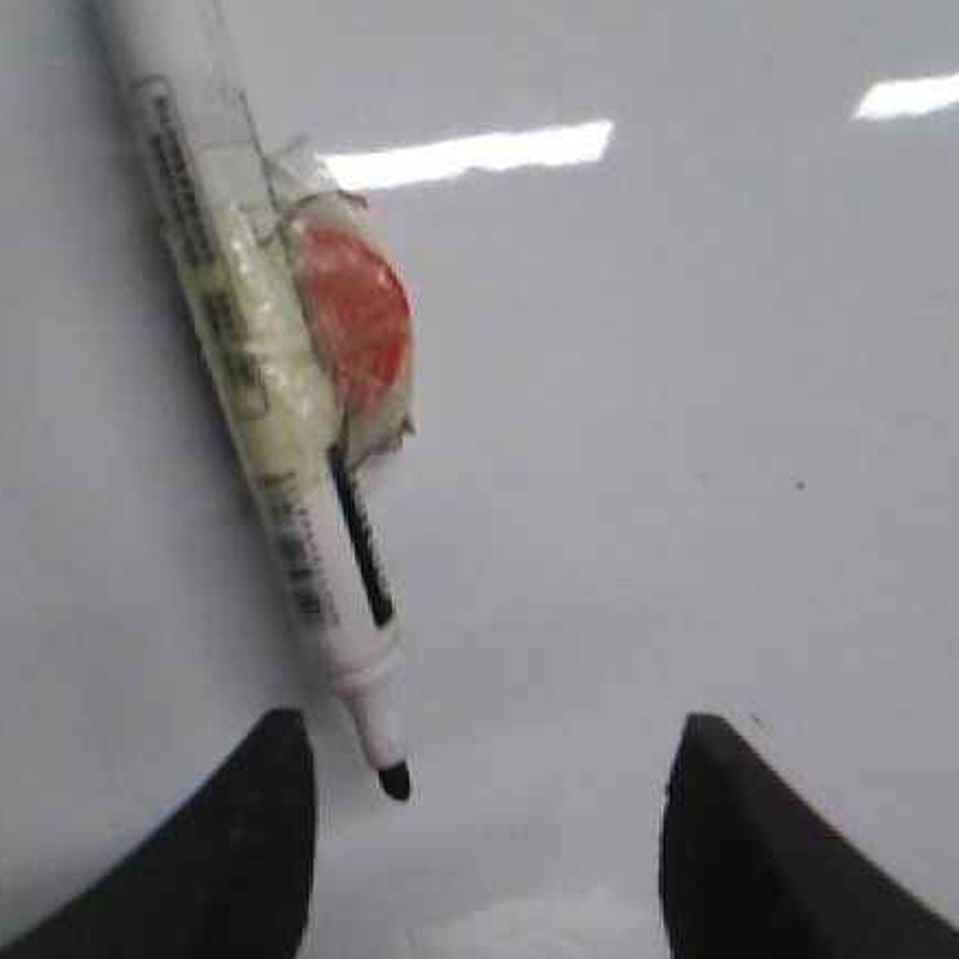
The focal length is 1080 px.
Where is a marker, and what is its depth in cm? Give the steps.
Pixel: (169, 44)
Edge pixels: (225, 408), (327, 376)
Size in the image = √((327 - 225)² + (408 - 376)²) = 107 px
True size ≈ 1.5 cm
Distance = focal length × true size / size in the image = 1080 × 1.5 / 107 = 15.1 cm
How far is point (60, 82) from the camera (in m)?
0.157
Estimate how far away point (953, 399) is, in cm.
20.5
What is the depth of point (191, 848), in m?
0.083
